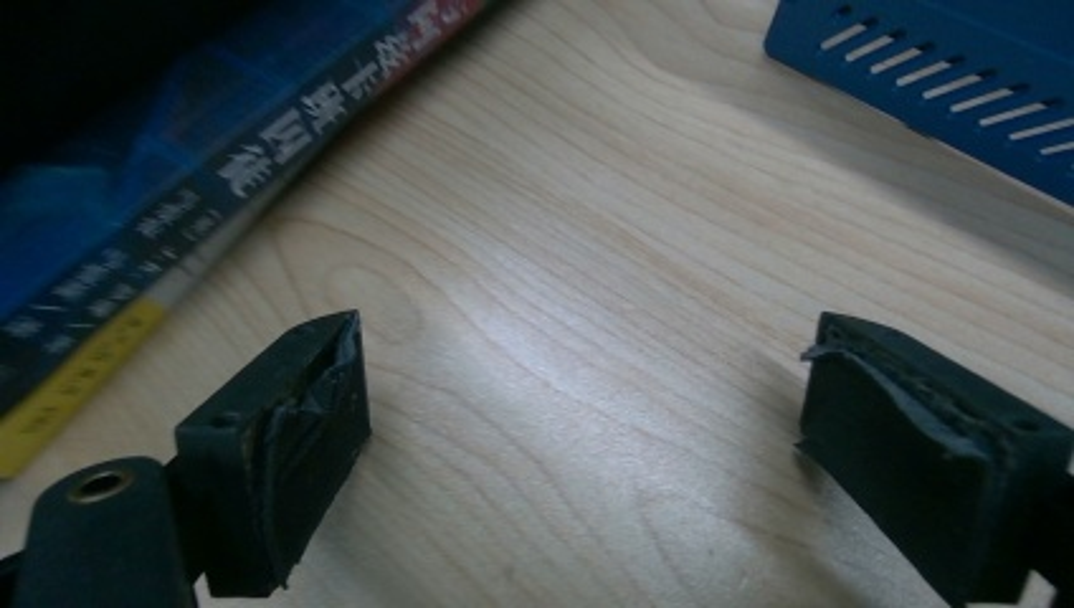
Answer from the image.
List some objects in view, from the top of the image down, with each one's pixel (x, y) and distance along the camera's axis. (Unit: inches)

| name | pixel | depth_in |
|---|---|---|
| blue plastic basket | [989, 79] | 4.5 |
| blue book | [100, 234] | 3.5 |

